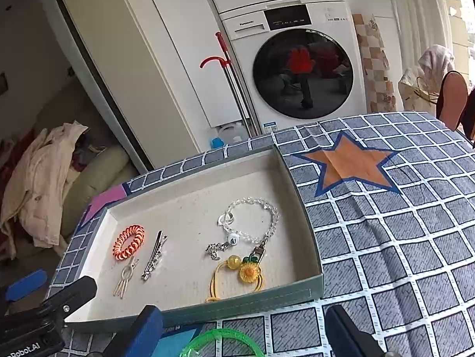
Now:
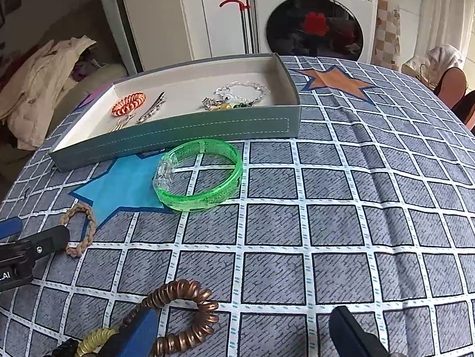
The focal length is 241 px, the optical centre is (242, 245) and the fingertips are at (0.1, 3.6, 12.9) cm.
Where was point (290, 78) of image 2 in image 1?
[302, 197]
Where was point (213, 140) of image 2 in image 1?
[229, 328]
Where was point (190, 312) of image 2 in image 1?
out of view
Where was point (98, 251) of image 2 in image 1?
out of view
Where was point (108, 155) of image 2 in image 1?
[123, 330]
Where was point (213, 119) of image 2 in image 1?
[224, 305]
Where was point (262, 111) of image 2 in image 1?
[279, 291]
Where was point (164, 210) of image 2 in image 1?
out of view
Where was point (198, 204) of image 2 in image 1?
out of view
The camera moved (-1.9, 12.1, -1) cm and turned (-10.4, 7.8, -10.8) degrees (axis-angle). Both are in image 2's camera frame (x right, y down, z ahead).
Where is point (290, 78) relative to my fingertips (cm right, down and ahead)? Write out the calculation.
Match in image 1: (302, 197)
Lens distortion: too large to triangulate
Estimated depth ≈ 22.5 cm
Right of the camera ≈ 5.6 cm
Down from the camera ≈ -19.2 cm
Offset = (right, down, depth) − fingertips = (5.6, -19.2, 22.5) − (0.1, 3.6, 12.9) = (5.5, -22.8, 9.6) cm
Is that point where the fingertips would close? no
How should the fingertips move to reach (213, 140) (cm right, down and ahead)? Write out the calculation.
Match in image 1: (229, 328)
Lens distortion: too large to triangulate
Estimated depth ≈ 19.9 cm
Right of the camera ≈ -2.6 cm
Down from the camera ≈ -9.3 cm
Offset = (right, down, depth) − fingertips = (-2.6, -9.3, 19.9) − (0.1, 3.6, 12.9) = (-2.7, -12.9, 7.0) cm
Is that point where the fingertips would close? no
